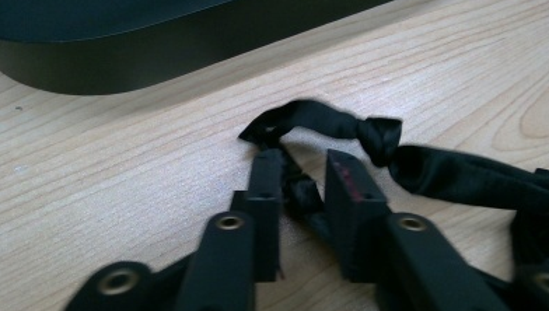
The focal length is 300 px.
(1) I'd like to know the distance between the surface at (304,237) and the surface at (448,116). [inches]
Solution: 3.3 in
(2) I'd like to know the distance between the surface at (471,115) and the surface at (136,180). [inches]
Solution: 5.5 in
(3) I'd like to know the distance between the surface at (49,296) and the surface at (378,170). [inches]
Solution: 4.5 in
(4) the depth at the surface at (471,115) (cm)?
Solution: 12.9 cm
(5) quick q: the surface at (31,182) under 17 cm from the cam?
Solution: Yes
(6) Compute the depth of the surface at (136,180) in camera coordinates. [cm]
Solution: 11.5 cm
